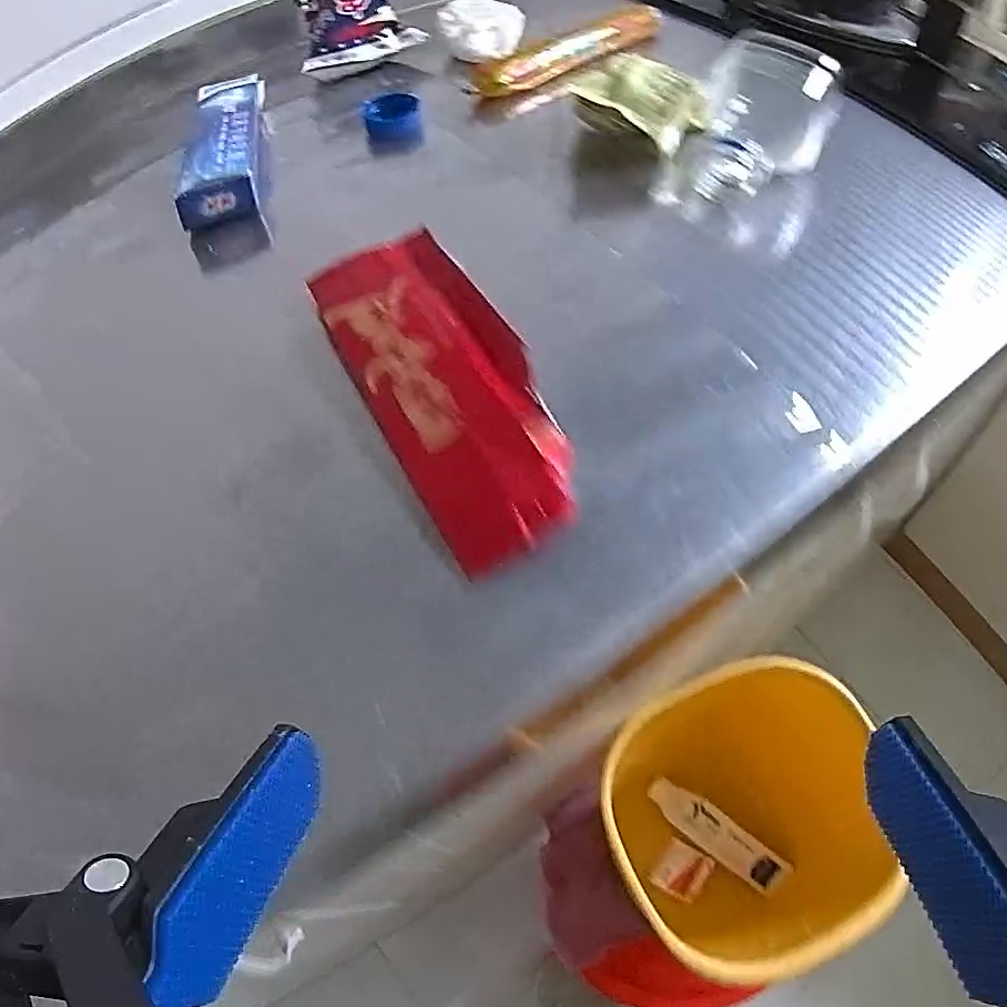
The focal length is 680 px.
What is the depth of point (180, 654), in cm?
17.5
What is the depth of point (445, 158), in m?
0.301
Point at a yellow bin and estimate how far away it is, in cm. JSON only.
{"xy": [753, 816], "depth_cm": 62.2}
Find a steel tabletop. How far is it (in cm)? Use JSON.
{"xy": [99, 494], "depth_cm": 19.9}
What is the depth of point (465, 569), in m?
0.193
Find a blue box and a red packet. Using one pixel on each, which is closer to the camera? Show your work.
Blue box: at (223, 160), depth: about 25.8 cm
Red packet: at (443, 407), depth: about 20.7 cm
Comparison: 20.7 < 25.8
Answer: red packet
